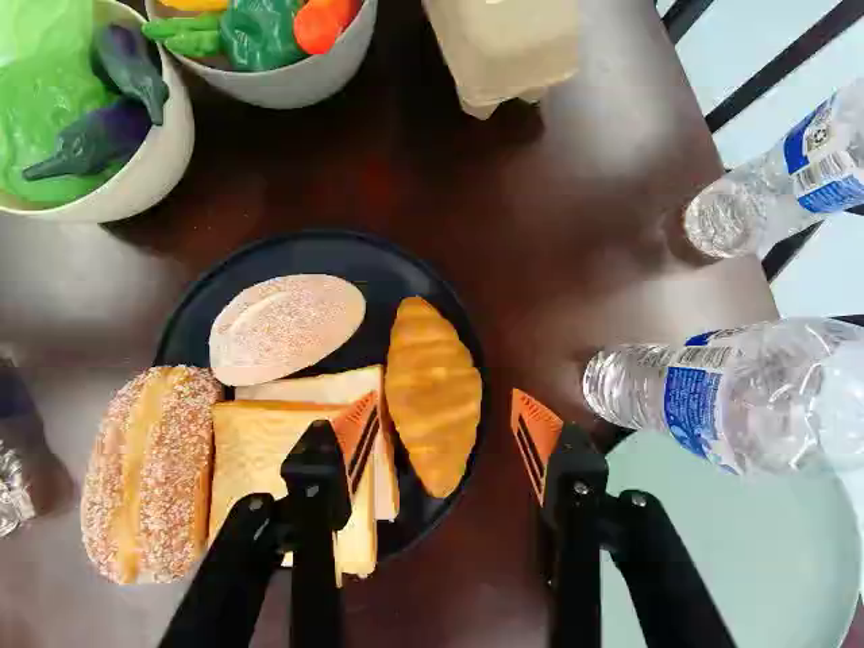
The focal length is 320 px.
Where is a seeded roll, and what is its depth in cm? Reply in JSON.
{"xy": [286, 328], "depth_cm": 20.5}
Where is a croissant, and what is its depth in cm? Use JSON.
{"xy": [434, 396], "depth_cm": 21.1}
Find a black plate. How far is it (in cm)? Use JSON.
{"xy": [348, 250], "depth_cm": 25.3}
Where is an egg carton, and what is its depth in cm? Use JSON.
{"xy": [506, 49], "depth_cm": 21.2}
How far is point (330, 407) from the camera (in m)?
0.222
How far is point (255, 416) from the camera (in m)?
0.215
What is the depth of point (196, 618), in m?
0.080
